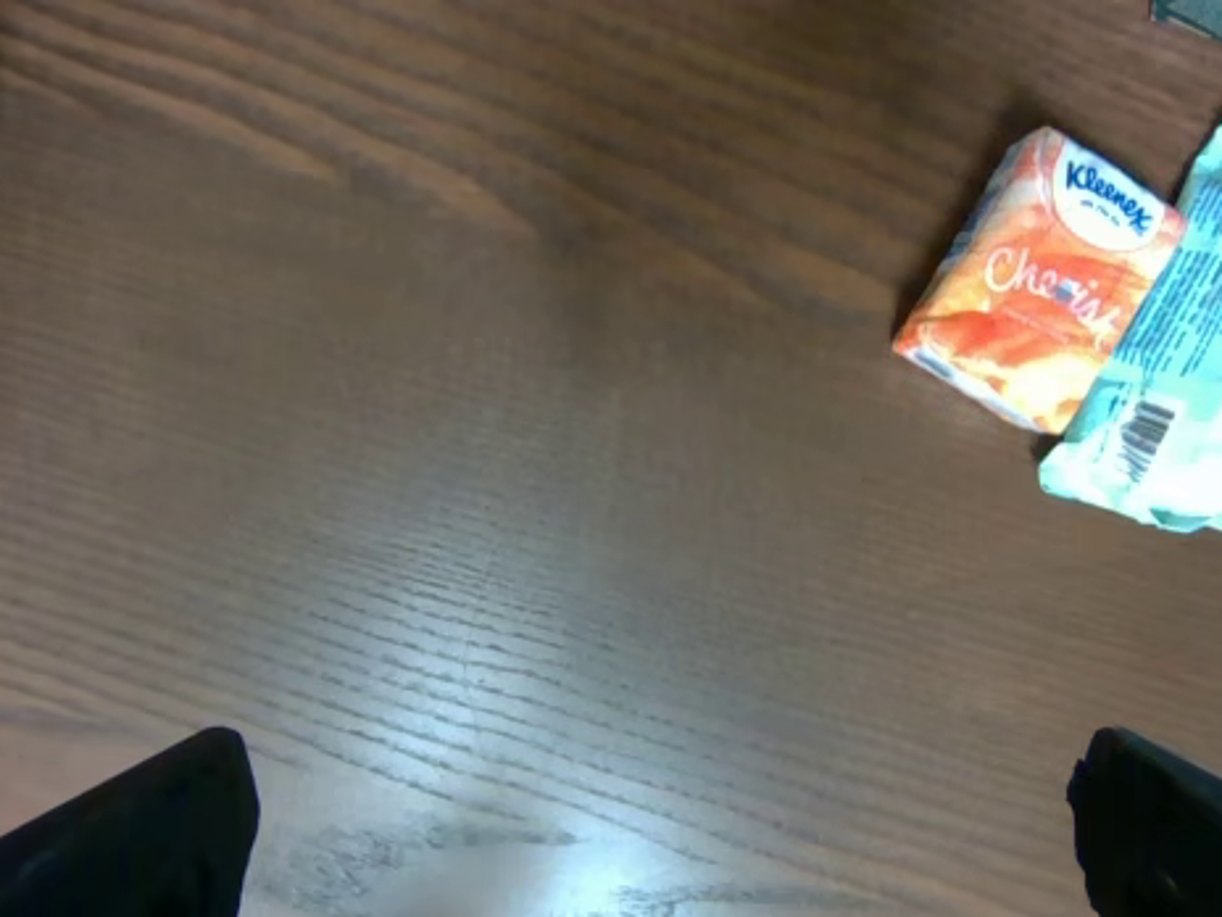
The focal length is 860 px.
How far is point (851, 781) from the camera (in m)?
0.28
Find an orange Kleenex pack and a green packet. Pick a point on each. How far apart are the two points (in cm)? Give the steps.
Orange Kleenex pack: at (1067, 241), depth ≈ 23.9 cm
Green packet: at (1191, 451), depth ≈ 24.8 cm
Offset in the image plane ≈ 7.2 cm
Depth offset = 24.8 − 23.9 = 0.9 cm
Straight-line distance = √(offset in the image plane² + depth offset²) = √(7.2² + 0.9²) = 7.3 cm
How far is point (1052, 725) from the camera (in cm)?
28.8
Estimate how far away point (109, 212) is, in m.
0.25
